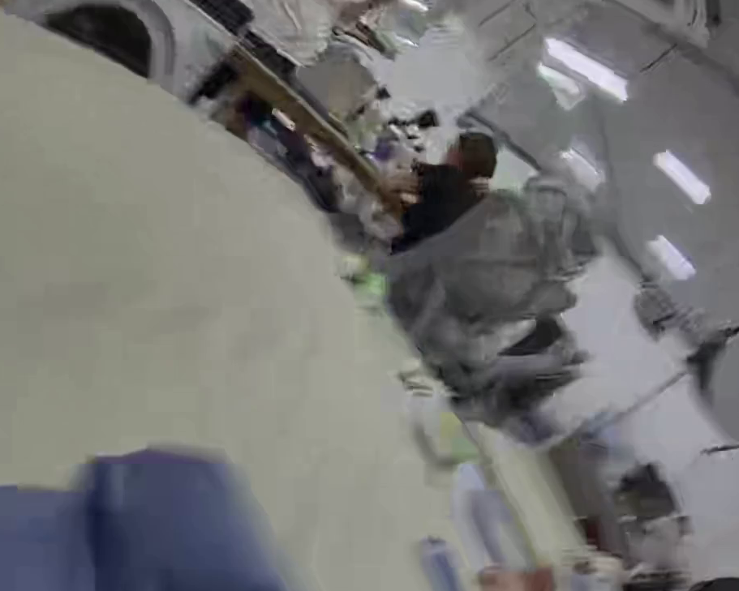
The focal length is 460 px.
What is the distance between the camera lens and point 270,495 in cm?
24.7

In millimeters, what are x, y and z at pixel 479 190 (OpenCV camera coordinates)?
(385, -376, 1602)

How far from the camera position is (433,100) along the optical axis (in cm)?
647.5

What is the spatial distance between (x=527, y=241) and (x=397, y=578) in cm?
110.6

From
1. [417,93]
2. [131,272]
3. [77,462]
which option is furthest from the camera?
[417,93]

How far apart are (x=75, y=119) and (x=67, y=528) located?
1.416ft

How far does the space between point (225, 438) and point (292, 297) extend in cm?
27.2

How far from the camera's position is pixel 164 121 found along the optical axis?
0.638m

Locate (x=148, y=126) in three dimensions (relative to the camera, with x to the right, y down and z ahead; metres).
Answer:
(-0.281, -0.245, 0.561)

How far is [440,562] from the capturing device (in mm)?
380

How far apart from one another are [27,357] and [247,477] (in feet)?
0.456

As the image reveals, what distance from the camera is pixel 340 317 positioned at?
597 mm

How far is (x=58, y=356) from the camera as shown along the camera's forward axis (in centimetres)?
18.5

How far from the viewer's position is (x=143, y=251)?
0.319 m

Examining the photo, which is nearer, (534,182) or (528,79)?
(534,182)

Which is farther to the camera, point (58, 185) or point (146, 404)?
point (58, 185)

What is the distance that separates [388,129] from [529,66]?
19.574ft

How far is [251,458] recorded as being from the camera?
256mm

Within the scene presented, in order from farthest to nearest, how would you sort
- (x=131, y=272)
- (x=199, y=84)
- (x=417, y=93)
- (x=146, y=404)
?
(x=417, y=93) > (x=199, y=84) > (x=131, y=272) > (x=146, y=404)

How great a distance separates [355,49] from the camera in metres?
1.410

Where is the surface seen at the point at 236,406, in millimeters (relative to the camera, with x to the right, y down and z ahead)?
(-85, 70, 281)

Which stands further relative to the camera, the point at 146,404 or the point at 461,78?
the point at 461,78

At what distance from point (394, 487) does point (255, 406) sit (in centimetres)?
17.4
